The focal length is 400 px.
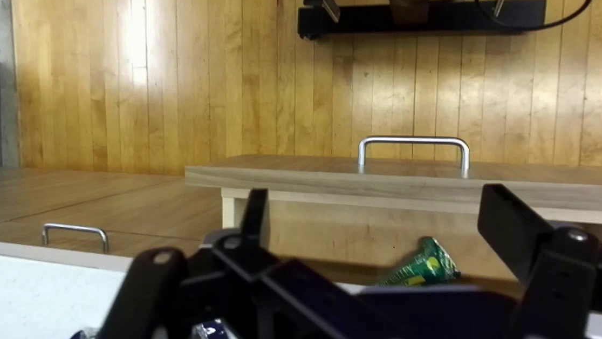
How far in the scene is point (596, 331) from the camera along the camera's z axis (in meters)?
0.273

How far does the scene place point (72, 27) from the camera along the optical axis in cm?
121.1

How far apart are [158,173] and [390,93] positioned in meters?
0.714

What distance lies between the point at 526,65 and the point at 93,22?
1218mm

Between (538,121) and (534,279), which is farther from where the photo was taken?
(538,121)

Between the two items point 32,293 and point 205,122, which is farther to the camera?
point 205,122

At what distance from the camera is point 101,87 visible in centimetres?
120.5

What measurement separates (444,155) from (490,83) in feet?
0.693

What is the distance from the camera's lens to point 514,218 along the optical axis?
0.444ft

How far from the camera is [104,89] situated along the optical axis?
1.203 meters

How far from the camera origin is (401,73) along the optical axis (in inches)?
40.50

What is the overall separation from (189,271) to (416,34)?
3.299ft

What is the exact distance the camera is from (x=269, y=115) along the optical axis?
1103 mm

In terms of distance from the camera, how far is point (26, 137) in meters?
1.302

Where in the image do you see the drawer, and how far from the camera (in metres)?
(330,232), 0.469 metres

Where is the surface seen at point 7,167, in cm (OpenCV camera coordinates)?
(-96.9, -0.8, 130.4)

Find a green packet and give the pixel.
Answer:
(426, 265)

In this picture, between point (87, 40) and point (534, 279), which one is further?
point (87, 40)

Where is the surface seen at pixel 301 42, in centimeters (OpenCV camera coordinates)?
(0.2, -34.1, 105.8)
